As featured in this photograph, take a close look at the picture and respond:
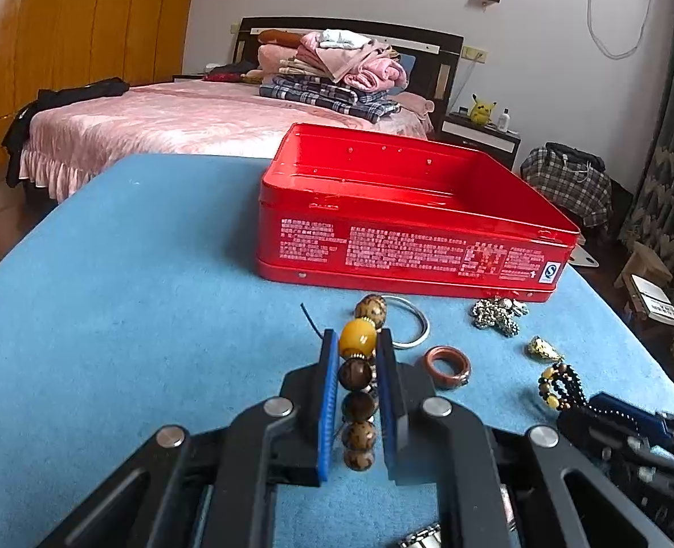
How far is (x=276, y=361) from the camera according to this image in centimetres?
18.0

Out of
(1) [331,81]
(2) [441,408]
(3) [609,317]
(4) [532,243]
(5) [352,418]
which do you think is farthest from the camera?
(1) [331,81]

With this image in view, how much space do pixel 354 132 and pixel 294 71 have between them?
1.23 metres

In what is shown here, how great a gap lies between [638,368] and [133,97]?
1.79m

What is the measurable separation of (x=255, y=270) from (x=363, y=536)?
18.5cm

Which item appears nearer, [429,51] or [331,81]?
[331,81]

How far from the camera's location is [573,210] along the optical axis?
1815 millimetres

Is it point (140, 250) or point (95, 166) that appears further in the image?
point (95, 166)

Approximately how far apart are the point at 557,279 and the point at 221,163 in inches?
16.43

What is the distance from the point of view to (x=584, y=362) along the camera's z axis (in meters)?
0.20

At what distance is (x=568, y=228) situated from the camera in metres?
0.24

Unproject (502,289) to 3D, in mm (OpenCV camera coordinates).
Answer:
(126, 13, 246)

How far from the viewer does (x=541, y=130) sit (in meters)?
1.94

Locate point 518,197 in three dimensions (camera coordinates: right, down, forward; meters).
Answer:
(0.186, -0.077, 0.319)

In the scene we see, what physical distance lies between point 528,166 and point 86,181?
2250 mm

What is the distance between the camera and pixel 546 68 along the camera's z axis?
172.1 cm

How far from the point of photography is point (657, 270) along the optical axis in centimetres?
105.5

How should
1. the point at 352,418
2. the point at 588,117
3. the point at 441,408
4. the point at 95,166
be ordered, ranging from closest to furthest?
1. the point at 441,408
2. the point at 352,418
3. the point at 95,166
4. the point at 588,117

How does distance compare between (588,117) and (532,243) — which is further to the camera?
(588,117)

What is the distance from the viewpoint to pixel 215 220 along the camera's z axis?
0.30 metres

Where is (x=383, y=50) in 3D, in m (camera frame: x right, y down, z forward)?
(0.188, -0.948, 1.265)

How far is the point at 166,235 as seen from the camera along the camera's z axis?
0.872 feet

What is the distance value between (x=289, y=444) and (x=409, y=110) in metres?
2.03
